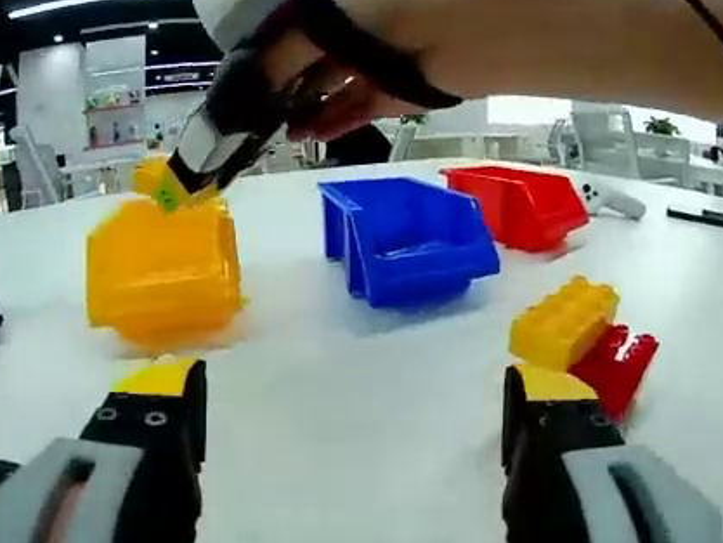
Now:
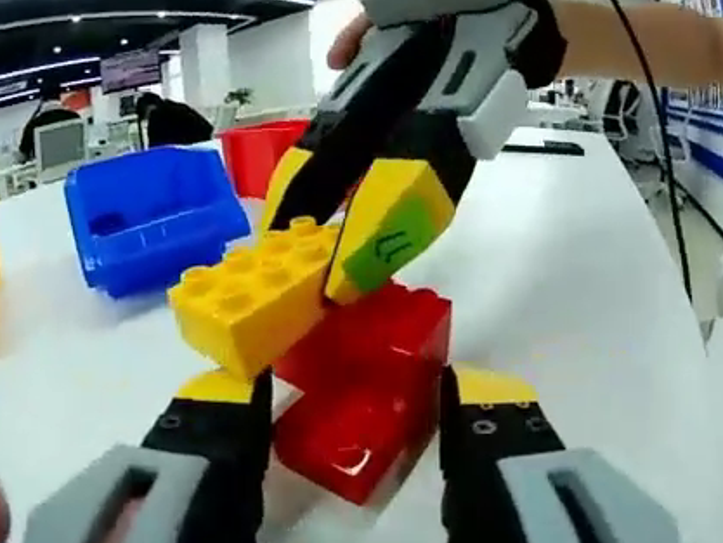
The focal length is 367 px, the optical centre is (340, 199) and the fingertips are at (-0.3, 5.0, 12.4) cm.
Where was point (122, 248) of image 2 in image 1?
[397, 270]
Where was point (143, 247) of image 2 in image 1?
[415, 271]
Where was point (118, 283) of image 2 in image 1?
[391, 298]
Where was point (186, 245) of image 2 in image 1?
[452, 275]
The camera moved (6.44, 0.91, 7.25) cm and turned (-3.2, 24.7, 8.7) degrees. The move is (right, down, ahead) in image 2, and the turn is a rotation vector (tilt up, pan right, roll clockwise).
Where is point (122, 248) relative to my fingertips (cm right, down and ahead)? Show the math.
Match in image 1: (397, 270)
Lens distortion: too large to triangulate
Depth by eye ≈ 18.4 cm
Right of the camera ≈ -12.6 cm
Down from the camera ≈ 2.8 cm
Offset = (right, down, depth) − fingertips = (-12.6, 2.8, 18.4) − (-0.3, 5.0, 12.4) = (-12.3, -2.2, 6.0) cm
If I closed now, would that point be between the fingertips? no
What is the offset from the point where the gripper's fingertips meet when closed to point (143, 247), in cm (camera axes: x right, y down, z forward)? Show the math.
Match in image 1: (415, 271)
Lens distortion: too large to triangulate
Depth by eye ≈ 19.2 cm
Right of the camera ≈ -11.6 cm
Down from the camera ≈ 2.8 cm
Offset = (right, down, depth) − fingertips = (-11.6, 2.8, 19.2) − (-0.3, 5.0, 12.4) = (-11.3, -2.2, 6.8) cm
If I closed now, would that point be between the fingertips? no
